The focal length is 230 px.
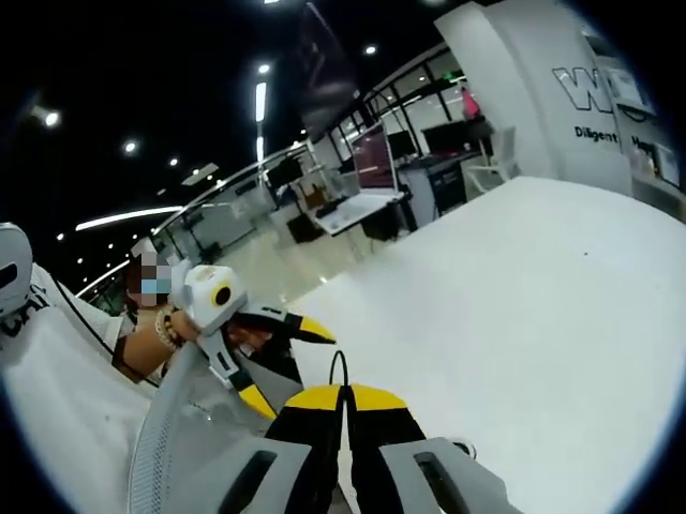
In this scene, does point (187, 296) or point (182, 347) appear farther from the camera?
point (182, 347)

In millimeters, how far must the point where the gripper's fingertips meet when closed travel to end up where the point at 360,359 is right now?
224

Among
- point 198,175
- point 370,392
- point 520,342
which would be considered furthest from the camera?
point 198,175

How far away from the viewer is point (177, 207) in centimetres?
359.7

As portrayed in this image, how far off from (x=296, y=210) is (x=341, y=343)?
321.9 centimetres

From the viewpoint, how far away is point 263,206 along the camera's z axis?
440.9 cm

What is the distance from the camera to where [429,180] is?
1.727 meters

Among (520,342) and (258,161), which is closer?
(520,342)

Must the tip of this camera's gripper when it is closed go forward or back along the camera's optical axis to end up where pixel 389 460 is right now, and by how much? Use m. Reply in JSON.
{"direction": "back", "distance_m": 0.080}

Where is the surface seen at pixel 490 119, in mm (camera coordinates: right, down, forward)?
(1214, -1280, 1302)

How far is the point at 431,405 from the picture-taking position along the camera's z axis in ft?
0.737

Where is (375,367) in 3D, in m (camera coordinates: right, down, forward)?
(0.043, 0.142, 0.310)

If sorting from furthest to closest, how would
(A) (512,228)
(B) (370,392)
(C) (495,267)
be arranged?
1. (A) (512,228)
2. (C) (495,267)
3. (B) (370,392)

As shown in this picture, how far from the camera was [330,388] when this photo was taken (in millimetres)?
96

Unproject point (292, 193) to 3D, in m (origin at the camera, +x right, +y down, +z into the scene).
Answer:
(-0.835, -1.198, 3.286)

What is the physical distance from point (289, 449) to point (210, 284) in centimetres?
21.0

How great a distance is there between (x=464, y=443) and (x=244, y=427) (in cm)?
24.8

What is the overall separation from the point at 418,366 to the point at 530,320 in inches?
7.11

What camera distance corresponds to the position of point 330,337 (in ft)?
0.860

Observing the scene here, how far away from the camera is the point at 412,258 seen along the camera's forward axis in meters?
0.524

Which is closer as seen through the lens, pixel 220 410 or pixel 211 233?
pixel 220 410

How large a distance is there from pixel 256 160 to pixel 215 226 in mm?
1662

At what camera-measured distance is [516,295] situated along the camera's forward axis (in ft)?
0.959

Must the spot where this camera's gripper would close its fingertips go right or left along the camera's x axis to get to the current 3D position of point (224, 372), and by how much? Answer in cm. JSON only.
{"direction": "left", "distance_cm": 13.7}

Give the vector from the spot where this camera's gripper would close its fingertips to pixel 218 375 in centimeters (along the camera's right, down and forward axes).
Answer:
(-14.5, 5.3, 7.7)

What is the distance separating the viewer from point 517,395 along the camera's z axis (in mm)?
175

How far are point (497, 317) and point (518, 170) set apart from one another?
67.19 inches
